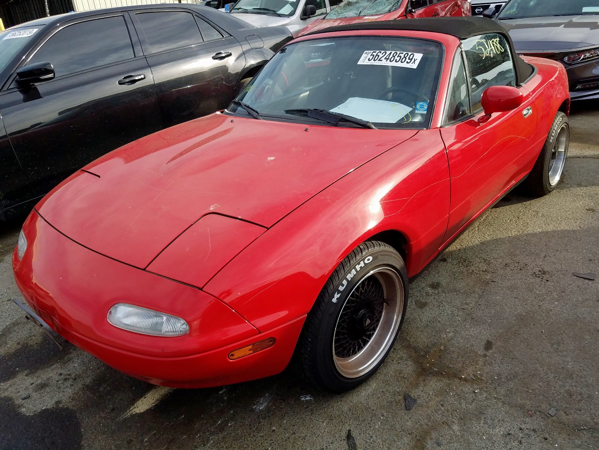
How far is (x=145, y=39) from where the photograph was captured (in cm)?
437

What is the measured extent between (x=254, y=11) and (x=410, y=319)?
6213 millimetres

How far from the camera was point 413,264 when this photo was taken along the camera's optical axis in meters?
2.32

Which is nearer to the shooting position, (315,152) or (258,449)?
(258,449)

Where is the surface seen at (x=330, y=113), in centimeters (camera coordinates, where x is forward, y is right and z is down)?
(254, 16, -60)

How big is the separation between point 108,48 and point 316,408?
11.9 feet

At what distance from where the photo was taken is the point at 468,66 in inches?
107

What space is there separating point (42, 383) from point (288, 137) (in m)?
1.69

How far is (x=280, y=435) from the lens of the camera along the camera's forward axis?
6.26ft

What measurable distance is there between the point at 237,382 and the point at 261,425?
323mm

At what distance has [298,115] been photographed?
2.64m

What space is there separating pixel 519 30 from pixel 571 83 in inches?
37.4

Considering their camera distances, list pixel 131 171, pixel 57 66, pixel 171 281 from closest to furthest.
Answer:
pixel 171 281, pixel 131 171, pixel 57 66

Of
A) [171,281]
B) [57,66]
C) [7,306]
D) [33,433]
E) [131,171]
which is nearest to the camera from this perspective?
[171,281]

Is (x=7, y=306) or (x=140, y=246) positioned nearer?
(x=140, y=246)

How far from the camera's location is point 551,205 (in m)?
3.72

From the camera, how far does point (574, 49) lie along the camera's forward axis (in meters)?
5.32

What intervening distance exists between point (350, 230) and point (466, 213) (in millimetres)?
1068

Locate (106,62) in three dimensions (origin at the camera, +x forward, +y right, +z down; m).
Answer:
(4.10, -1.68, -1.42)

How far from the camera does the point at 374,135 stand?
2.33m

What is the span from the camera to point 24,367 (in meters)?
2.36

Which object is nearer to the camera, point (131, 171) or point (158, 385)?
point (158, 385)

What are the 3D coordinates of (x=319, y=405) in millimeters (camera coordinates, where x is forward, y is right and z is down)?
(2045, 86, 785)
